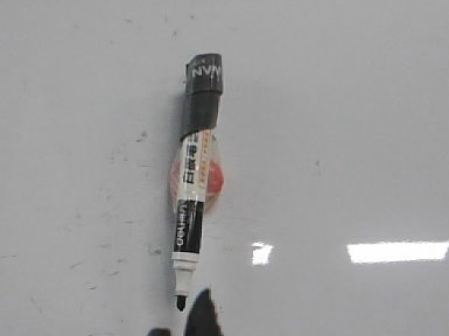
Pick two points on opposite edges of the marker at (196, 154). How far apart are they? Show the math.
True size: about 13.8 cm
Opposite edges: (183, 308), (206, 54)
Size in the image = sqrt((206 - 183)^2 + (308 - 54)^2) = 255 px
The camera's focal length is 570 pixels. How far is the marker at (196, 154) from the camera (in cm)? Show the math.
Distance from the camera = focal length * true size / size in the image = 570 * 13.8 / 255 = 30.8 cm
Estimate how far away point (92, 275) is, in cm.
32.8
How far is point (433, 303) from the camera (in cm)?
31.9
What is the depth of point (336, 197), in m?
0.33
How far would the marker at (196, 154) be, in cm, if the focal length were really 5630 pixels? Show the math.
Distance from the camera = focal length * true size / size in the image = 5630 * 13.8 / 255 = 304.7 cm
